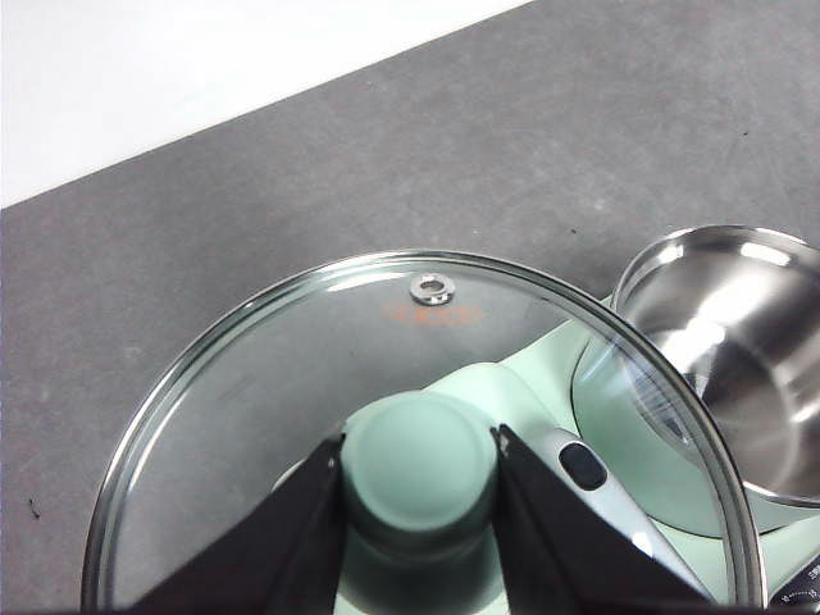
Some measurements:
1. how wide the smooth matt mint knob is?
About 1.0in across.
2. Need depth of the smooth matt mint knob from the camera.
About 4.1in.
